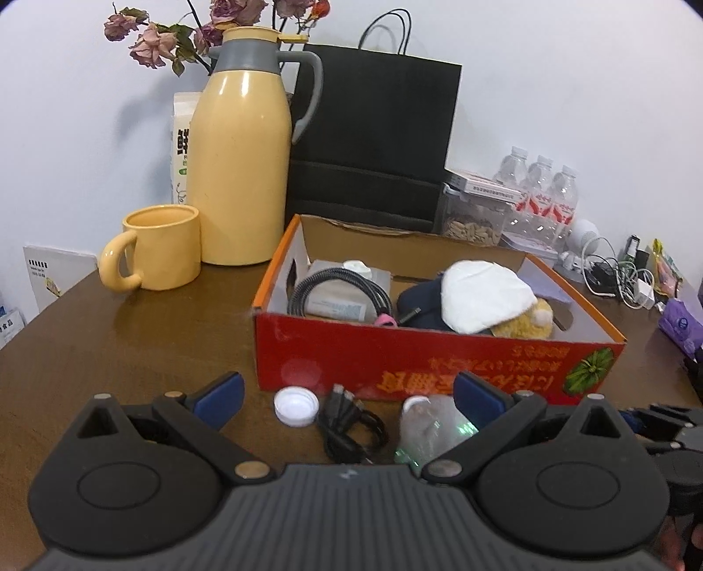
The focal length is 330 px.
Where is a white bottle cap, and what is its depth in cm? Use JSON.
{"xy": [295, 406], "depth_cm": 20.8}
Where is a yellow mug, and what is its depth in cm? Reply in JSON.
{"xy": [154, 255], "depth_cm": 30.4}
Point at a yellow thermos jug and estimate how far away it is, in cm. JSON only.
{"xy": [242, 158], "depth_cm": 34.5}
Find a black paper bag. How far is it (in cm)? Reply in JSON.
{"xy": [374, 141], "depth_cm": 46.3}
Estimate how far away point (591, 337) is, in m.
0.270
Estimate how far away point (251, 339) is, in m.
0.281
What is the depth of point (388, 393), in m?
0.229
